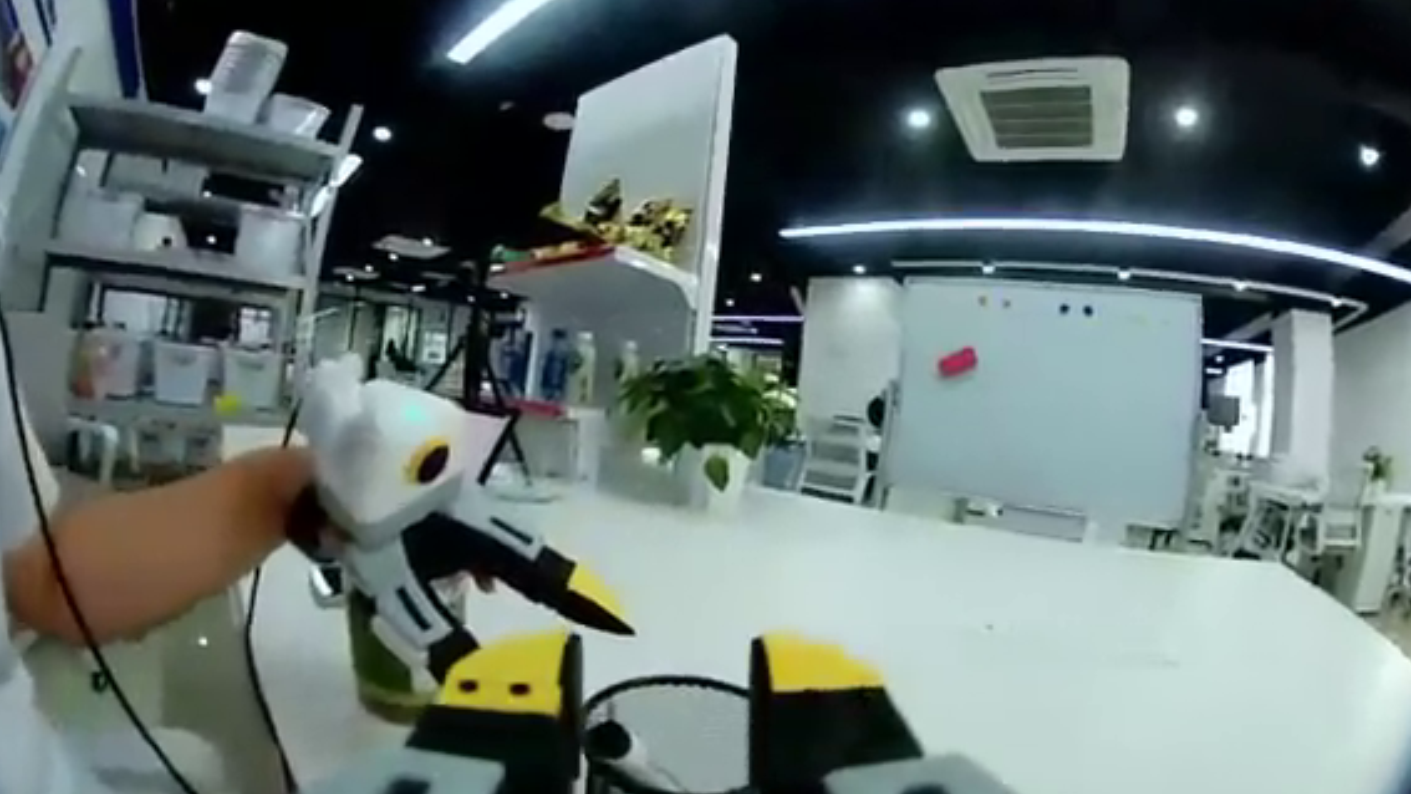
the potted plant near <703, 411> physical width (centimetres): 24.6
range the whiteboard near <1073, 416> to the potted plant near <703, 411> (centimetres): 96.0
